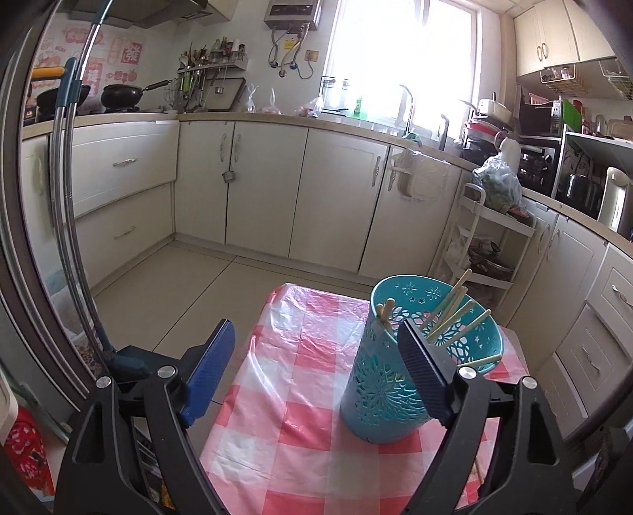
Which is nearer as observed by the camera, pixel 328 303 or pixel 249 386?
pixel 249 386

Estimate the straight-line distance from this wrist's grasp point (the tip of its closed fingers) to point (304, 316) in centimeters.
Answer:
25.7

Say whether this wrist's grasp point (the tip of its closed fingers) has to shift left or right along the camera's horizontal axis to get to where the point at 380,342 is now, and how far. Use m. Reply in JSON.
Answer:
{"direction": "right", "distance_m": 0.047}

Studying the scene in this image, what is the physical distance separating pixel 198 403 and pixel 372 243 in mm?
1161

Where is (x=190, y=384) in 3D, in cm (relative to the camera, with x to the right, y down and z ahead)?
(-4.3, 4.4, 6.8)

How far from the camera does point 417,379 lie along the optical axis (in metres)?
0.09

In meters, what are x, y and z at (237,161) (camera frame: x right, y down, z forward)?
(-0.380, -0.470, 1.091)

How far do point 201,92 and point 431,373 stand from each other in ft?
6.13

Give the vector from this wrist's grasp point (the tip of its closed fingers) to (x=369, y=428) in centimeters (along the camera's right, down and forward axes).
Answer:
(5.4, 13.5, 6.5)

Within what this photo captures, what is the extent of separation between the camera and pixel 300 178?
3.593 feet

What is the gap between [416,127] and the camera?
4.638ft

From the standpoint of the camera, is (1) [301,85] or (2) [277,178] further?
(1) [301,85]

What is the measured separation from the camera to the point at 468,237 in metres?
0.86

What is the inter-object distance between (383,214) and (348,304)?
0.78 meters

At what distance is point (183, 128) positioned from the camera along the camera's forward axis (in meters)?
1.03

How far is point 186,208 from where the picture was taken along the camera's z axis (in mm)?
1244

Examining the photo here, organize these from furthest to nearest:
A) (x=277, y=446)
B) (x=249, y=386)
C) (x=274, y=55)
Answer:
(x=274, y=55) > (x=249, y=386) > (x=277, y=446)

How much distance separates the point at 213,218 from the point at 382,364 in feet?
4.18

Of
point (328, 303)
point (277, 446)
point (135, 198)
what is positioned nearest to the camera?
point (277, 446)

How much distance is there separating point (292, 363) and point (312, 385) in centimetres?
4.2

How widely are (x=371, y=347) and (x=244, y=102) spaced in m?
1.72

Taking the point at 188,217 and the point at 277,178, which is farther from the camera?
the point at 188,217

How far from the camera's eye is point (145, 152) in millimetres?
852

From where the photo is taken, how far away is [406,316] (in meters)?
0.25

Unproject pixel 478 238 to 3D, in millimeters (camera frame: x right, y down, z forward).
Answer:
(801, -91, 1003)

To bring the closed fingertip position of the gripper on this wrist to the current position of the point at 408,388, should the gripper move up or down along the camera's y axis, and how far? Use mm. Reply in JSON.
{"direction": "down", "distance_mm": 60}

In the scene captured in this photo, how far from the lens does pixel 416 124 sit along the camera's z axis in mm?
1414
